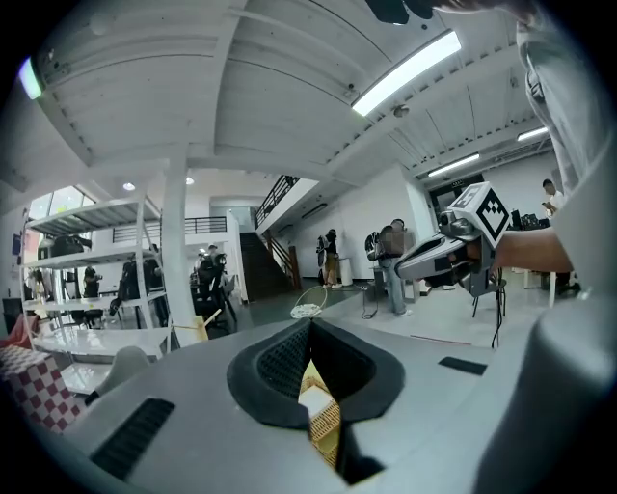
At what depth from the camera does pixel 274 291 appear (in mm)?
3658

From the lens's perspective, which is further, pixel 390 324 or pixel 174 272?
pixel 390 324

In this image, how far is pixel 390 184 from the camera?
8.837ft

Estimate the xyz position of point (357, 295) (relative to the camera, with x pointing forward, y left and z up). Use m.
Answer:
(2.672, -0.946, -0.967)

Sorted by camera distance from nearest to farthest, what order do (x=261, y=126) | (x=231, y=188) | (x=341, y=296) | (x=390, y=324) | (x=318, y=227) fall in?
1. (x=261, y=126)
2. (x=390, y=324)
3. (x=341, y=296)
4. (x=318, y=227)
5. (x=231, y=188)

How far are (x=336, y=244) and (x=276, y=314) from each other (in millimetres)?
2574

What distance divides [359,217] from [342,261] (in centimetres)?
116.9

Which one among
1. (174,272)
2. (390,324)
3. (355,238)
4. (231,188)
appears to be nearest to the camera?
(174,272)

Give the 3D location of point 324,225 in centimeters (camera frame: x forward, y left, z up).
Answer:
(442.6, -48.9, 64.0)

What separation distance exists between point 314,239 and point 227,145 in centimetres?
366.3

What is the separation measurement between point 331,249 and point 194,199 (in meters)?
6.315

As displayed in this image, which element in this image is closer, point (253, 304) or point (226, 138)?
point (226, 138)

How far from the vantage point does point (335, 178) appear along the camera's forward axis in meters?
2.688

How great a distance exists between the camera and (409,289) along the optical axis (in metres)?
2.310

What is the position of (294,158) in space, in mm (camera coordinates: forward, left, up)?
(2202, 232, 1452)

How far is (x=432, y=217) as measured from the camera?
3.525 m

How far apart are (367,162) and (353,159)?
16.65 inches

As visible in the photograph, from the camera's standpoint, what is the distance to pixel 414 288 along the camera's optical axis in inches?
88.24

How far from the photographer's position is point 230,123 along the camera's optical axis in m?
1.322

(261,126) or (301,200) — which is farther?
(301,200)

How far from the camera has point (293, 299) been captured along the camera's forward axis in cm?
296.0

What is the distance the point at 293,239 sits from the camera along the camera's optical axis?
5.770 m

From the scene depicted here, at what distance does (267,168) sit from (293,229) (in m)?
3.692
